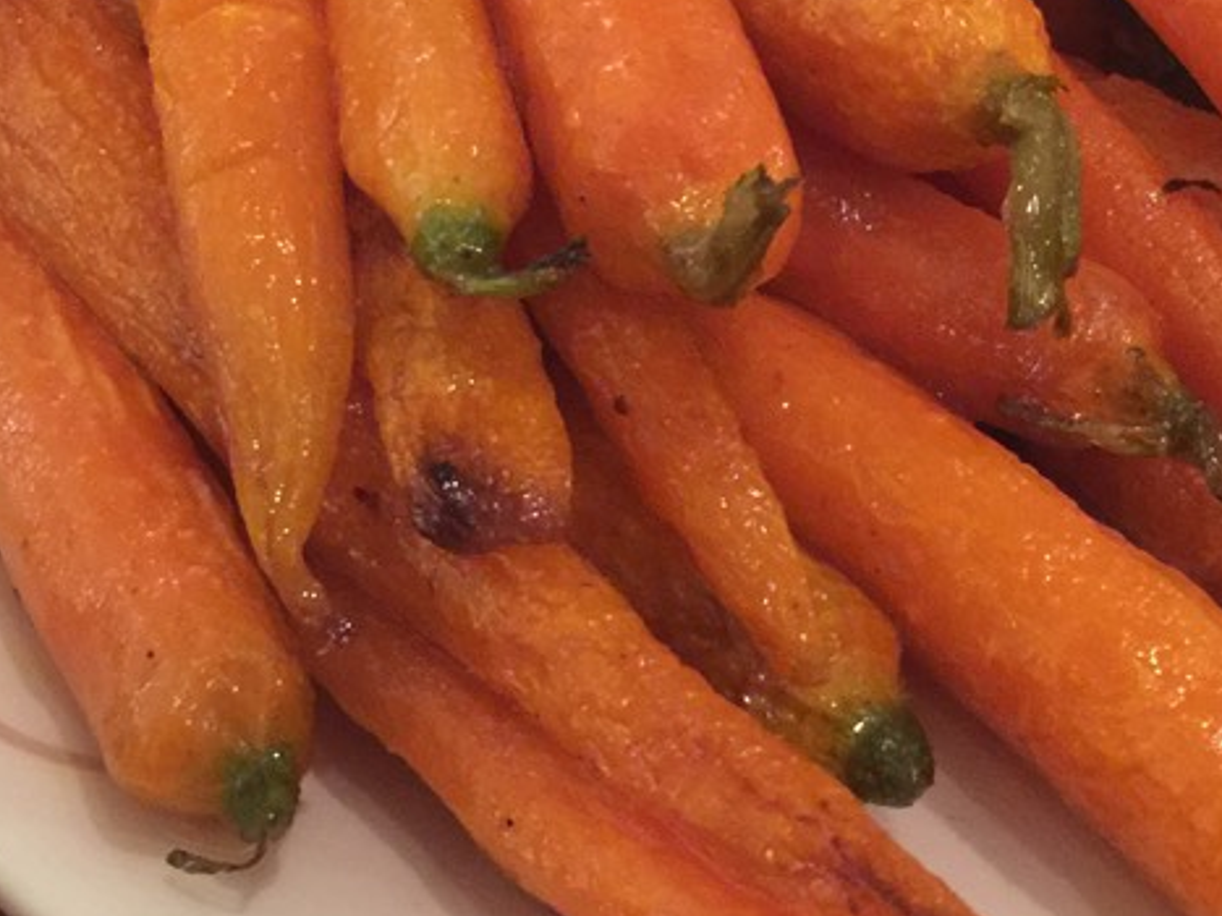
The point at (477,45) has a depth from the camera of 33.4 centimetres.
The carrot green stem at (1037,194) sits 31.2 centimetres from the camera.
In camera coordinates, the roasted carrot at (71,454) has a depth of 32.3 centimetres.
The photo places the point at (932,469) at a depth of 32.1 centimetres.
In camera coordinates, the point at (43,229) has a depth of 34.3 centimetres.
